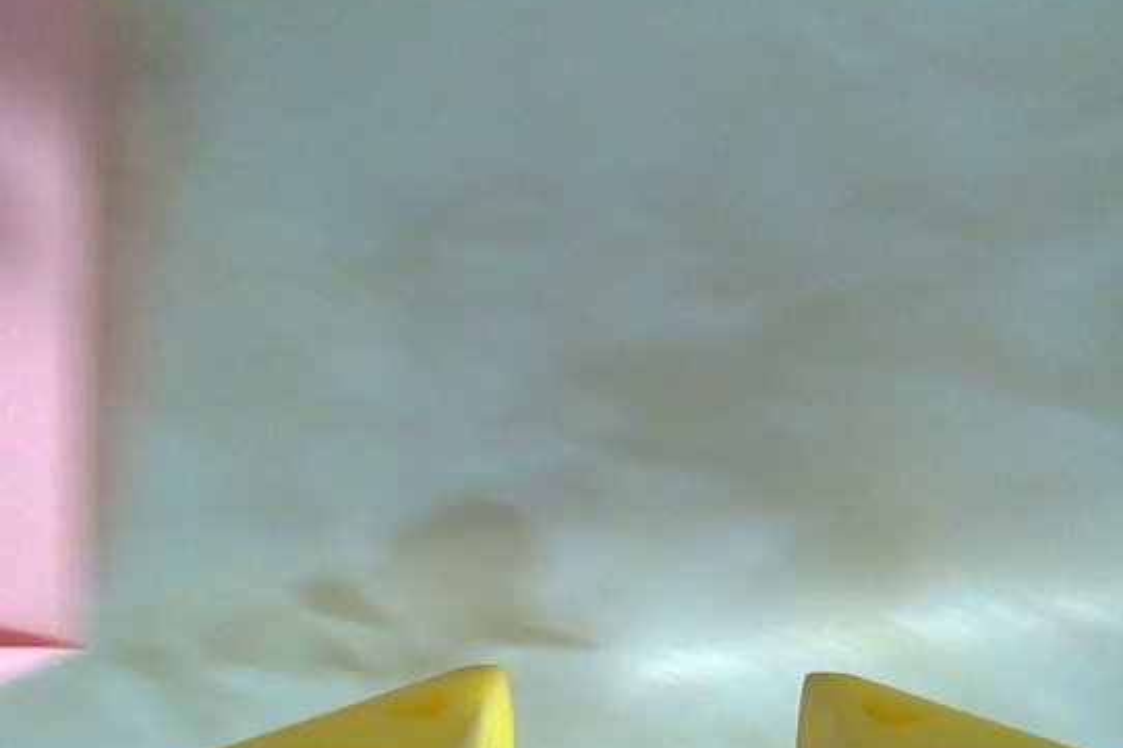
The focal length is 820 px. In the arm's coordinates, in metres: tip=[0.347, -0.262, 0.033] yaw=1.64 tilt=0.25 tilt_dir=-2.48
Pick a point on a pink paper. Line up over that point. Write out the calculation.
Pink paper: at (48, 23)
Going straight down, the gripper lands at: (680, 610)
Offset right in the picture ≈ -0.084 m
Offset up in the picture ≈ 0.079 m
Picture right, in the arm's axes = (cos(yaw), sin(yaw)) = (cos(1.64), sin(1.64)) = (-0.069, 0.998)
Picture up, in the arm's axes = (-sin(yaw), cos(yaw)) = (-0.998, -0.069)
Move = offset right × picture right + offset up × picture up = -0.084 × (-0.069, 0.998) + 0.079 × (-0.998, -0.069) = (-0.073, -0.089) m
Goal = tip + move = (0.347, -0.262) + (-0.073, -0.089) = (0.274, -0.351) m
Distance to move = √((-0.073)² + (-0.089)²) = 0.115 m
Already lined up (within 0.02 m)? 0.115 ≥ 0.02, so no
